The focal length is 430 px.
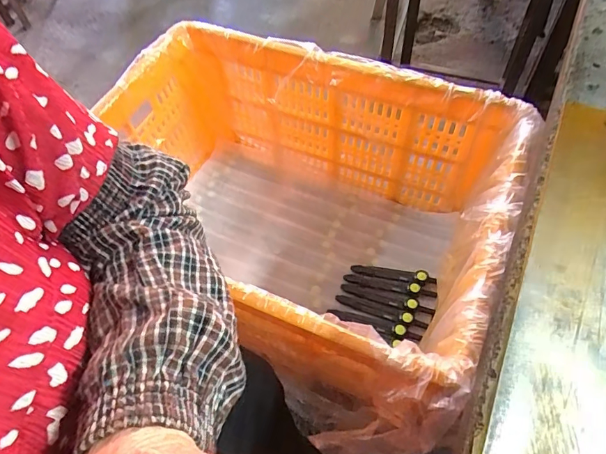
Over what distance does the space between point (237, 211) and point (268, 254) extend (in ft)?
0.34

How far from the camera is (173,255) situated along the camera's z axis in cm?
25.6

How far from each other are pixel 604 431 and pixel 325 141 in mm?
555

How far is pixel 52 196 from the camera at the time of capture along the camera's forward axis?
0.719ft

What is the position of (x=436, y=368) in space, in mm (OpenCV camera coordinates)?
(106, 112, 346)

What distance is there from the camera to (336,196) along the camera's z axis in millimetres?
720

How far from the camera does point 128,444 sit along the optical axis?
152mm

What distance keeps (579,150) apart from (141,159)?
0.29 m

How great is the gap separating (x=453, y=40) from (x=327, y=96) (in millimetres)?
1064

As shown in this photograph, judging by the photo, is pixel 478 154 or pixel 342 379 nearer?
pixel 342 379

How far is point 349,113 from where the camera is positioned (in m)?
0.62

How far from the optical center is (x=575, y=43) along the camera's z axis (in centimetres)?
34.3

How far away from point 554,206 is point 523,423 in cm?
12.7

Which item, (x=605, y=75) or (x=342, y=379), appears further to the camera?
(x=342, y=379)

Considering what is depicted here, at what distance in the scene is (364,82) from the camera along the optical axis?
0.56m

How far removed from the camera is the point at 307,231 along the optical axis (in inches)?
27.19

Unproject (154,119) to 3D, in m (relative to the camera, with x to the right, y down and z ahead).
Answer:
(-0.223, -0.162, 0.651)

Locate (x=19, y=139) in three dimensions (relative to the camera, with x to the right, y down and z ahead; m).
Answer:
(-0.131, -0.040, 0.201)

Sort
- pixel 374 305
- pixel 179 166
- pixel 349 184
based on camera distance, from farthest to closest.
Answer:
pixel 349 184
pixel 374 305
pixel 179 166

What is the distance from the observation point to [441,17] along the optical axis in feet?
5.87

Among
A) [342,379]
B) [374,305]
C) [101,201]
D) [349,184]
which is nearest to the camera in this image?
[101,201]

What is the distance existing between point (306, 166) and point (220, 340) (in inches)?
22.53

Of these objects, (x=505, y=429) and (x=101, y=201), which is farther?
(x=101, y=201)
